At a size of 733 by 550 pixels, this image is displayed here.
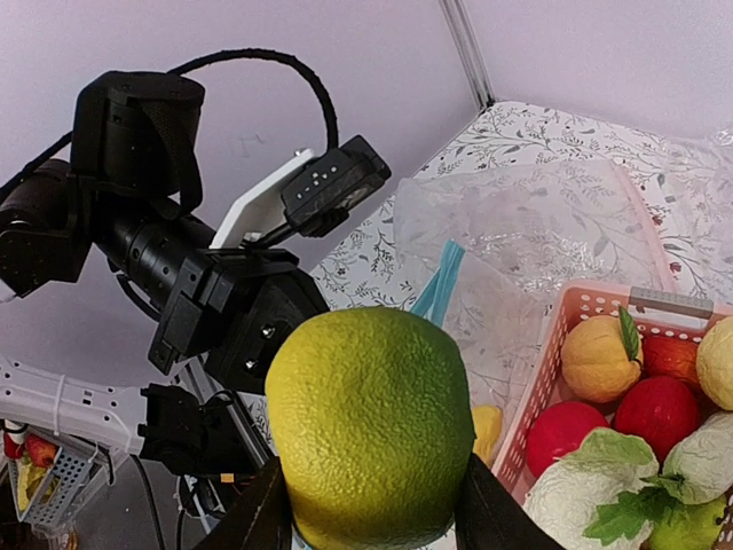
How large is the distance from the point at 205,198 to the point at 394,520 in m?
0.531

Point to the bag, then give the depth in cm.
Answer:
(522, 246), 46.6 cm

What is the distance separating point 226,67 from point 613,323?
54.0 cm

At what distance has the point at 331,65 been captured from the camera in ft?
1.787

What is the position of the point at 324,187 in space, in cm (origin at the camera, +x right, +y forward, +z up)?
(-2.0, 17.7, 3.9)

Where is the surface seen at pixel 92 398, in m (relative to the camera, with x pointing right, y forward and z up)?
(-0.282, 0.316, -0.128)

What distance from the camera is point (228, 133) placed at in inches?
19.72

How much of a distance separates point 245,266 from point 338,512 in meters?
0.128

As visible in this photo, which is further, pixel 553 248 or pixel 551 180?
pixel 551 180

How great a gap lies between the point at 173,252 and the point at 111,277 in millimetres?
402

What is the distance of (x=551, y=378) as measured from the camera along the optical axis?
0.326 metres

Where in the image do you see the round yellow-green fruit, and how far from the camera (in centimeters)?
(369,441), 7.8 centimeters

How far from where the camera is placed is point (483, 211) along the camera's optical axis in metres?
0.531

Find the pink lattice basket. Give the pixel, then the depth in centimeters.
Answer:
(578, 313), 33.4 centimeters

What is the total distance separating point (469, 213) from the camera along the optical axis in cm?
54.0

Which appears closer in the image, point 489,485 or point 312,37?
point 489,485

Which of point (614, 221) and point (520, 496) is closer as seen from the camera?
point (520, 496)

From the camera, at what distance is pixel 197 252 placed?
163mm

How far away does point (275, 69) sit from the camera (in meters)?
0.498

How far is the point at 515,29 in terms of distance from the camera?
21.79 inches
